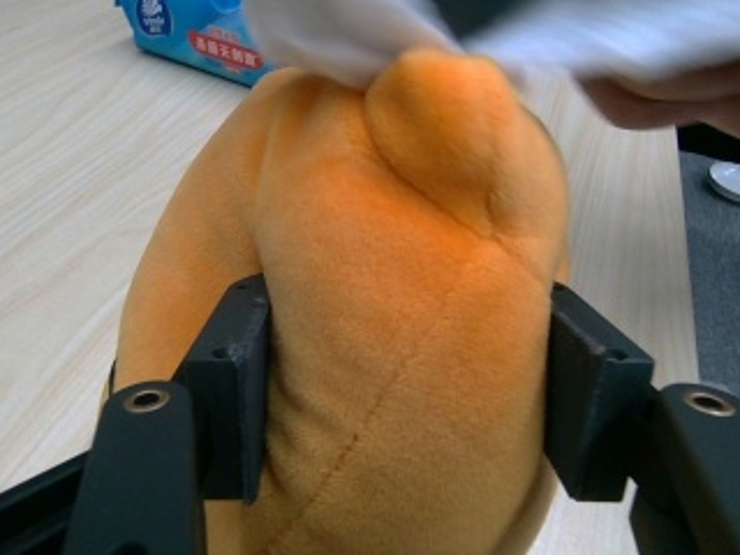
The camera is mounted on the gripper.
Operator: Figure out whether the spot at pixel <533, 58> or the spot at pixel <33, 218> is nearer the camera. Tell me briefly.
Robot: The spot at pixel <533, 58>, I think.
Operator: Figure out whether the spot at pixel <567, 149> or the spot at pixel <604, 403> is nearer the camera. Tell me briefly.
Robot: The spot at pixel <604, 403>, I think.
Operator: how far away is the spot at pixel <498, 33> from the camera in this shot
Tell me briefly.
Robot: Close to 0.074m.
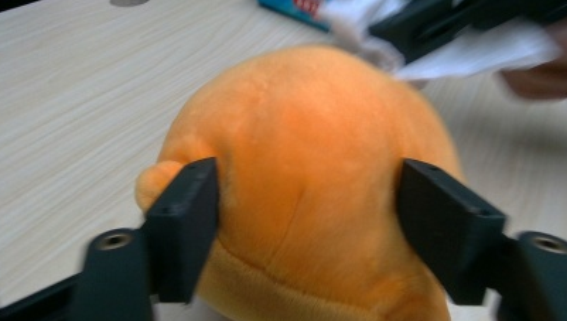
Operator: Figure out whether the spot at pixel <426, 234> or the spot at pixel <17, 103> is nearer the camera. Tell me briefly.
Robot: The spot at pixel <426, 234>, I think.
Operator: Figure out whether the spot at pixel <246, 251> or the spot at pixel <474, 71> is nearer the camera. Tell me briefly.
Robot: The spot at pixel <246, 251>, I think.
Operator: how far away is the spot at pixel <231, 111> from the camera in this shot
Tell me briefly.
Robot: Close to 0.099m.
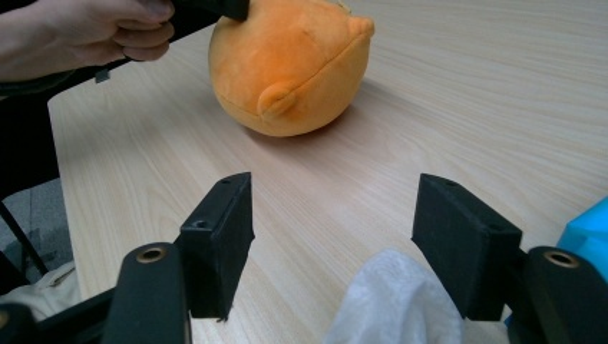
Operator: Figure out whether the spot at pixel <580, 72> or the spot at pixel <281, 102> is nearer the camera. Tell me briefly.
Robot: The spot at pixel <281, 102>, I think.
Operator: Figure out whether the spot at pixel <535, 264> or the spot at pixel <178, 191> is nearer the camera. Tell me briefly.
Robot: The spot at pixel <535, 264>, I think.
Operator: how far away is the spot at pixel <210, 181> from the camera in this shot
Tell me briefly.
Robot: Close to 0.265m.
